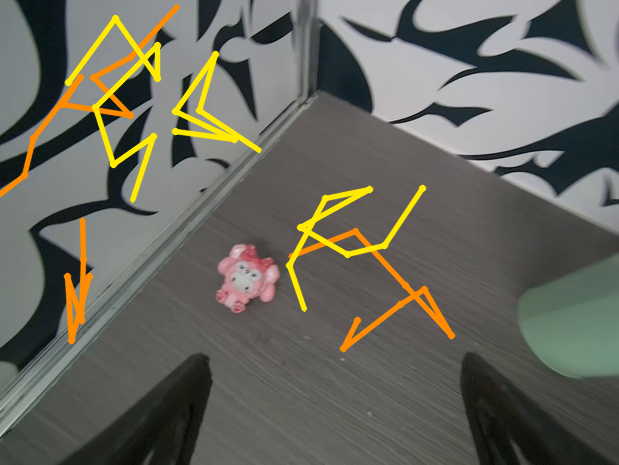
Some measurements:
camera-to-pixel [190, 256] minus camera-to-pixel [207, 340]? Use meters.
0.047 meters
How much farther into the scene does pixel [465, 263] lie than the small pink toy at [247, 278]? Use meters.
0.069 meters
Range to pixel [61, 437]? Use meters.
0.263 meters
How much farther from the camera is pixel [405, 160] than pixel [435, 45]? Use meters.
0.095 meters
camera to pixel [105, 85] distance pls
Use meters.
0.273 meters
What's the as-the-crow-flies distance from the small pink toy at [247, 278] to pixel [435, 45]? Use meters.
0.423 meters
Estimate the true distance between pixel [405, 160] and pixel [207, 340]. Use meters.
0.418 meters
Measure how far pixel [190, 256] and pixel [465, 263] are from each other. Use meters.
0.390 meters
